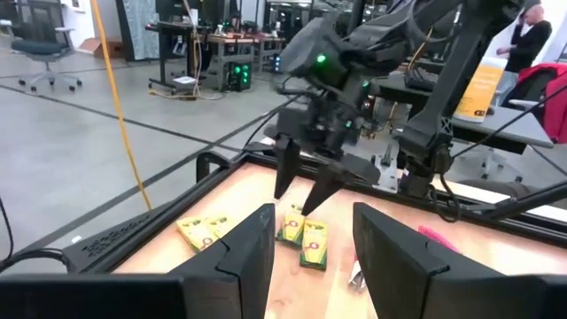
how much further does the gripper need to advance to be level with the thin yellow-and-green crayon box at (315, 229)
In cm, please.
That'd be 30 centimeters.

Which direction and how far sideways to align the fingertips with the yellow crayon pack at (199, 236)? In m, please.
That's 0.13 meters to the left.

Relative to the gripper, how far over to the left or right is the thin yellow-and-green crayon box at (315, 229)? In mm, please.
37 millimeters to the right.

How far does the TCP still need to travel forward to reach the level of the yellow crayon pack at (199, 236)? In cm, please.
Around 24 centimeters to go.

